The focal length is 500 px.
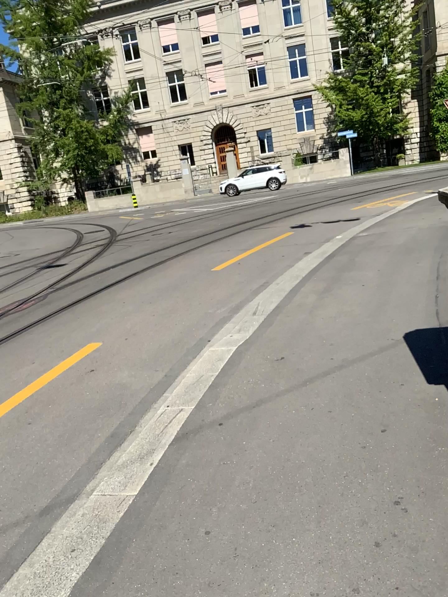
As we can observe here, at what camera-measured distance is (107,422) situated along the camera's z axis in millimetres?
3082

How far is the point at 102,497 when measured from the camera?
235 cm

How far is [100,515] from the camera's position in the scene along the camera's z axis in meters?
2.21

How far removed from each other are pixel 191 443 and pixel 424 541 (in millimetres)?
1268

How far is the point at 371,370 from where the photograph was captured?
3.10 m

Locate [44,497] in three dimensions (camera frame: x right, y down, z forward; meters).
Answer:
(-0.93, 1.03, 2.55)

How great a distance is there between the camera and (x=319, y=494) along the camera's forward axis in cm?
207

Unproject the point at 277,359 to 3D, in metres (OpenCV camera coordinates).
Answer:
(0.37, 0.44, 3.53)

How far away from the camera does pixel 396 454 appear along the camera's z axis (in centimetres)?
222

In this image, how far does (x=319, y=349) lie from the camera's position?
3.60 meters

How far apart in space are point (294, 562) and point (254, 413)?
1.12 m

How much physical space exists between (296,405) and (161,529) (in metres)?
1.09

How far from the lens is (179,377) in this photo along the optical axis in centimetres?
344

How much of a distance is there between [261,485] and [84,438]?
1.28m

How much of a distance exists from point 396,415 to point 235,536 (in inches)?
42.6

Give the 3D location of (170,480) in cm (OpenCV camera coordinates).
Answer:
(-26, 87, 235)

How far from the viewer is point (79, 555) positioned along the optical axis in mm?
1978
